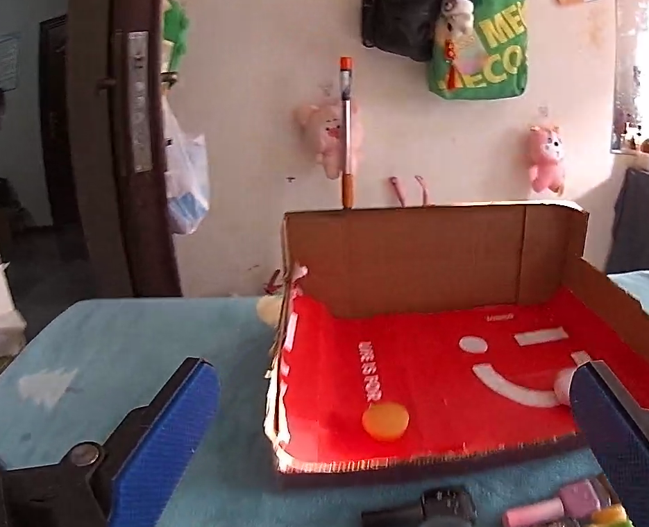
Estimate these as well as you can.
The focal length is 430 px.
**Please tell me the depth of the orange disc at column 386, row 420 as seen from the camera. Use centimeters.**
That's 32.5 centimeters.

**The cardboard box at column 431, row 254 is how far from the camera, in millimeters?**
Maybe 482 millimeters.

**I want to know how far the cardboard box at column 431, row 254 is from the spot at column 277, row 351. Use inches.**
Around 9.0 inches.

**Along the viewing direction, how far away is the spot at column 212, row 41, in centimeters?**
Maybe 122.0 centimeters.

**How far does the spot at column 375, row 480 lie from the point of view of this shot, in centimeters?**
That's 27.4 centimeters.

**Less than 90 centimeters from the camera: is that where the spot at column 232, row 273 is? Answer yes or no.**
No

